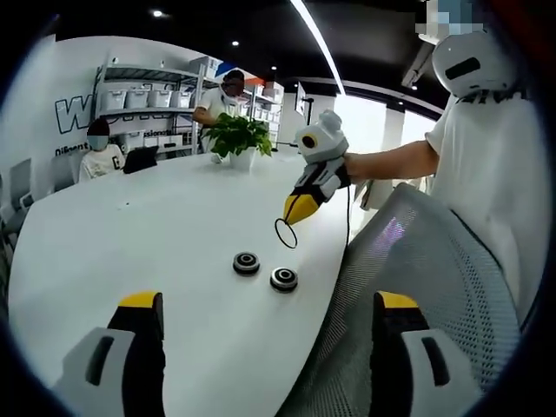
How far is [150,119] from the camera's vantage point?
81.18 inches

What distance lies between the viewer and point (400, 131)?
4189 mm

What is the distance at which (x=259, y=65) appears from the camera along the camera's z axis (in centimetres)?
355.9

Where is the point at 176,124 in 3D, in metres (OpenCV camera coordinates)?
(-1.609, -1.421, 2.459)

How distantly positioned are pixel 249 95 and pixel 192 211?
3.857m

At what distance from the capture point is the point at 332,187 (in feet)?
0.836

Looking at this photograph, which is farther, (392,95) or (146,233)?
(392,95)

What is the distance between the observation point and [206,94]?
4.428ft

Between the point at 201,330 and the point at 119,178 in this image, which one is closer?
the point at 201,330

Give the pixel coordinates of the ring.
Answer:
(279, 229)

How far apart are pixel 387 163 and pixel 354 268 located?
21.5 cm

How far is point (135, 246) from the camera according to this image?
11.22 inches

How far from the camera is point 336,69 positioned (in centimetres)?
298.1

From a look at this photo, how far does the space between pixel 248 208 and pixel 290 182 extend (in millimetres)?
355

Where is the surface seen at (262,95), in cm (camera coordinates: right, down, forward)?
(-30.1, -288.0, 393.3)

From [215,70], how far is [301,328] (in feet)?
11.084

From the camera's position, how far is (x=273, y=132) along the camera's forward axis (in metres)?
4.627

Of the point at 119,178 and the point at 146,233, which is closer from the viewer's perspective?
the point at 146,233
